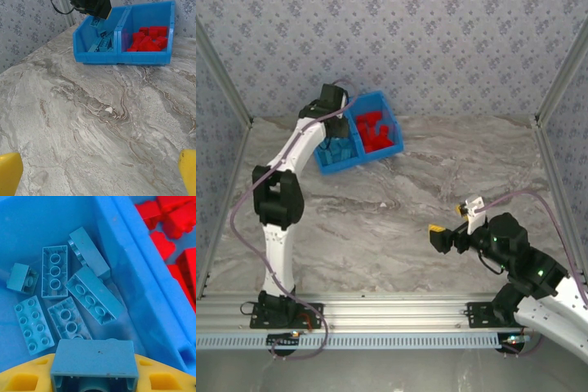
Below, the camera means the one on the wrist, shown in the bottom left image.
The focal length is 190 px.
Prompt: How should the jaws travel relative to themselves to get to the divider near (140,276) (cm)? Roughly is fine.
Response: Right by 3 centimetres; up by 3 centimetres; forward by 5 centimetres

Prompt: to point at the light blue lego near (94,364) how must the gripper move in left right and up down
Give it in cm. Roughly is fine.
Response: Right by 0 centimetres; up by 2 centimetres

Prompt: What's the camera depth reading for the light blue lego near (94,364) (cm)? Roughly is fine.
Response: 6 centimetres

